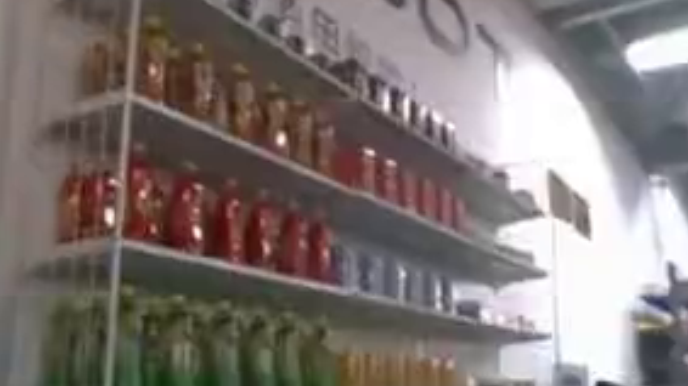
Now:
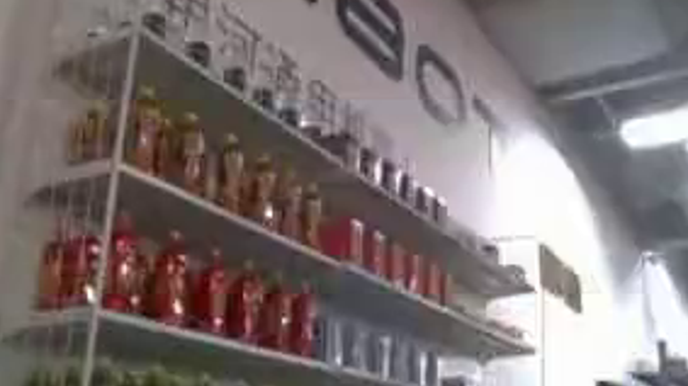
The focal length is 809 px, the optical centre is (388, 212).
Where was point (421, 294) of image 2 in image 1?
[434, 220]
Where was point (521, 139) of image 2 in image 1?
[526, 64]
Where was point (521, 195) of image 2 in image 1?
[528, 121]
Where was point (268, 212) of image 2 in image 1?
[281, 141]
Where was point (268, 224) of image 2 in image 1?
[282, 153]
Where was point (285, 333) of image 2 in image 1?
[303, 260]
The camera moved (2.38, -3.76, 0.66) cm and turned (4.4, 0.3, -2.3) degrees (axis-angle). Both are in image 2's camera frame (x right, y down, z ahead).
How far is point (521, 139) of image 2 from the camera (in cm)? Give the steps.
Same point in image 1: (526, 64)
Lens distortion: small
Without the rotation = (526, 64) rotated by (-4.4, -0.3, 2.3) degrees = (525, 133)
Shift in y = 133 - 139 = -6 px, too small to triangulate
Depth ≈ 532.7 cm
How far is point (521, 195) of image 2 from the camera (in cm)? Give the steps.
Same point in image 1: (528, 121)
Lens distortion: small
Without the rotation = (528, 121) rotated by (-4.4, -0.3, 2.3) degrees = (525, 189)
Shift in y = 189 - 195 = -6 px, too small to triangulate
Depth ≈ 507.8 cm
